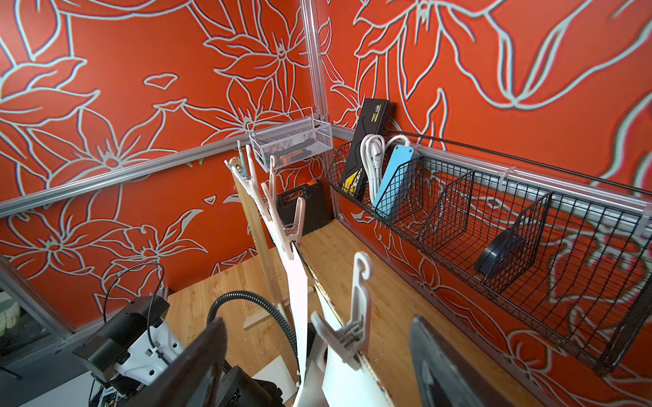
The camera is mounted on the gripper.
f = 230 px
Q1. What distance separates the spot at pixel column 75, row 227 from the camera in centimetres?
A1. Somewhere near 67.6 cm.

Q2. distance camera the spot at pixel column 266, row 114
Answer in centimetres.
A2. About 80.9 cm from the camera.

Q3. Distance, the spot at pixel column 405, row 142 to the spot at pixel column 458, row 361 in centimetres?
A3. Just about 48.6 cm.

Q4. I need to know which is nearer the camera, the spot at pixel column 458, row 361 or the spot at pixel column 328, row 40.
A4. Going with the spot at pixel column 458, row 361.

